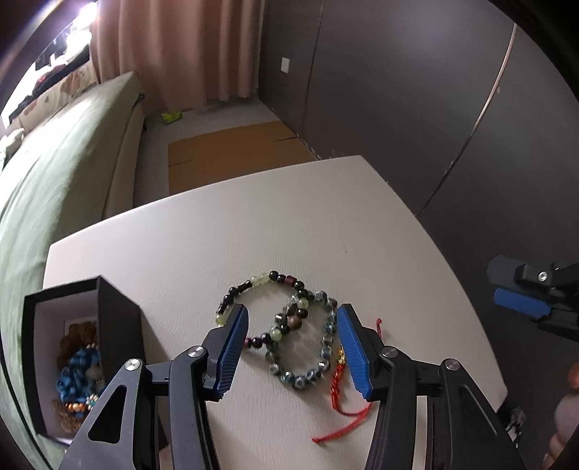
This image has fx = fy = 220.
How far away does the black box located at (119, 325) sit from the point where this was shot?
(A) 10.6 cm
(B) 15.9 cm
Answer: A
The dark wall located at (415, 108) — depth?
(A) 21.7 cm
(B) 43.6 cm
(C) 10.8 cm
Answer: B
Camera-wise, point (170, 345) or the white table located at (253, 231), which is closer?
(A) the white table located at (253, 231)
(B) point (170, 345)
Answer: B
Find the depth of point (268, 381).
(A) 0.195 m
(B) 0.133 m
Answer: B
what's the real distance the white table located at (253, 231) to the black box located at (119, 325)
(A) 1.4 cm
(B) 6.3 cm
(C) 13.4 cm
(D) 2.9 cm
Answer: C
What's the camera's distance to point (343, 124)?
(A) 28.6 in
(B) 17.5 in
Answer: A
